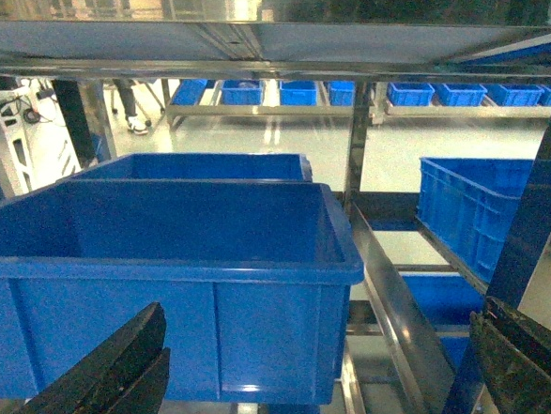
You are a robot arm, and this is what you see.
Is the spot at pixel (206, 310) nearer than 20 cm to the camera or not?
No
Where along the depth axis is the shelf rail at (394, 298), counting from the camera? Use cm. Answer in a sentence.
The distance between the camera and the shelf rail at (394, 298) comes out to 59.2 cm.
need distance the shelf rail at (394, 298) to the spot at pixel (498, 301)
Use cm. Answer in a sentence.
A string stretched from the shelf rail at (394, 298) to the spot at pixel (498, 301) would measure 53.4 cm.
How far does the camera sit from the spot at pixel (498, 301)? Use cm. Answer in a sentence.
The camera depth at the spot at pixel (498, 301) is 9.0 cm.
Given the spot at pixel (280, 380) and the spot at pixel (409, 212), return the one closer to the camera. Answer in a sentence.
Of the spot at pixel (280, 380) and the spot at pixel (409, 212), the lower depth value goes to the spot at pixel (280, 380).
Estimate the real-world distance between the spot at pixel (206, 325) and the spot at pixel (206, 310). Use cm. Answer in a sentence.
Measured point to point, the spot at pixel (206, 325) and the spot at pixel (206, 310) are 1.8 cm apart.
